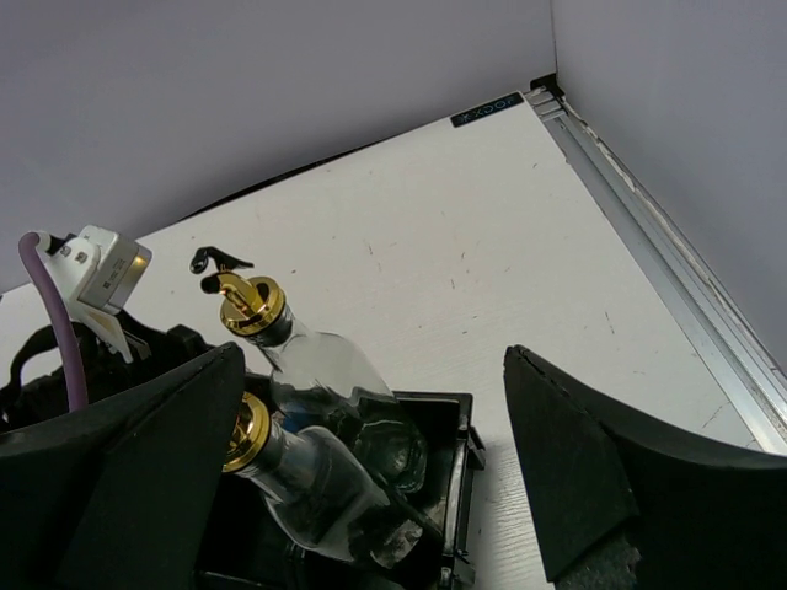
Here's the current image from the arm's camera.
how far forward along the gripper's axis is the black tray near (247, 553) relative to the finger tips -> 1.8 centimetres
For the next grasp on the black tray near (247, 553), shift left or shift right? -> left
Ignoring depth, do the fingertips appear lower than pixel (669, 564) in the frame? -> no
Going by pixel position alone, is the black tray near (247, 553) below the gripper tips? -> yes
